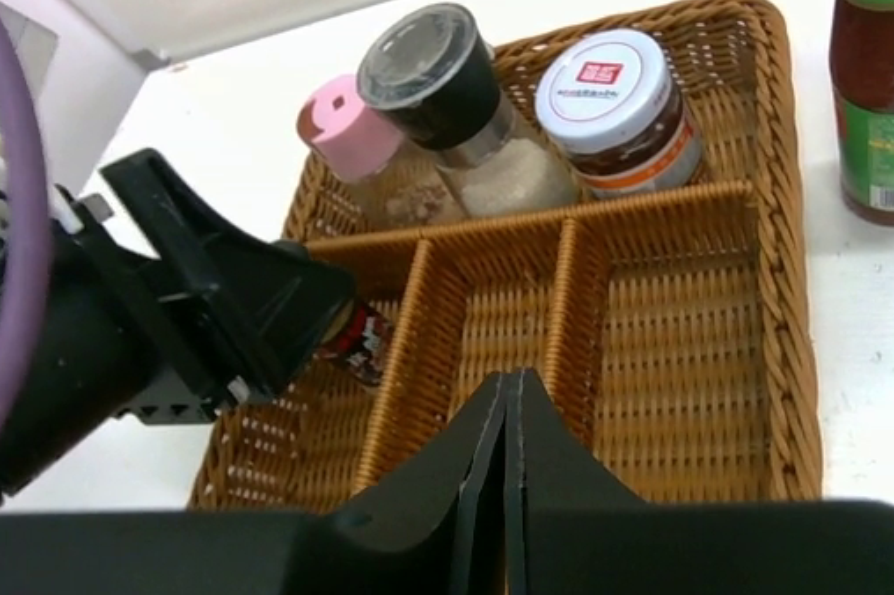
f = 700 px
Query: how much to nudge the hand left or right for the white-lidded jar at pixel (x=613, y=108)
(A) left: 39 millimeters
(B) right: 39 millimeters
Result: (B)
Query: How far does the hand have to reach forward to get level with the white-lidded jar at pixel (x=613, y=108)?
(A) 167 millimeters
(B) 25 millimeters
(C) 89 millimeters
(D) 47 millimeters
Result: (A)
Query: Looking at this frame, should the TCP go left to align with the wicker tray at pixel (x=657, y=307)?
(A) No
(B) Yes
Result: (A)
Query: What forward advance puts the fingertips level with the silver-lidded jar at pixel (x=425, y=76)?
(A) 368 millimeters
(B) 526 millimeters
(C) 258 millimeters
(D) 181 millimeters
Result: (D)
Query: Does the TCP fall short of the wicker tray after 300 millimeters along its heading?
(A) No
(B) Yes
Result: (A)
